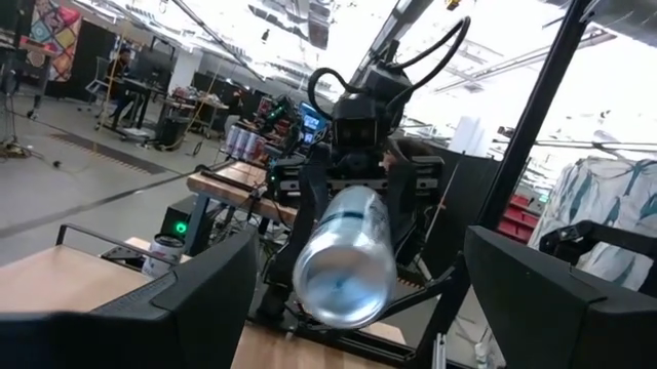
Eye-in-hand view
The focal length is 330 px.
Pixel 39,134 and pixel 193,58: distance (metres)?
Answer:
Around 2.250 metres.
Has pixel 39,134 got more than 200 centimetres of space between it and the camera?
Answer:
Yes
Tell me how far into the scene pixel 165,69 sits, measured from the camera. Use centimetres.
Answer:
It's 503.2 centimetres away.
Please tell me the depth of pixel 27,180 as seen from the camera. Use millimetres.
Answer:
About 2857 millimetres.
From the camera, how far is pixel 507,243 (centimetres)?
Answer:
8.9 centimetres from the camera.
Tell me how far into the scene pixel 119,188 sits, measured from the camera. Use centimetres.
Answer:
Depth: 345.4 centimetres.
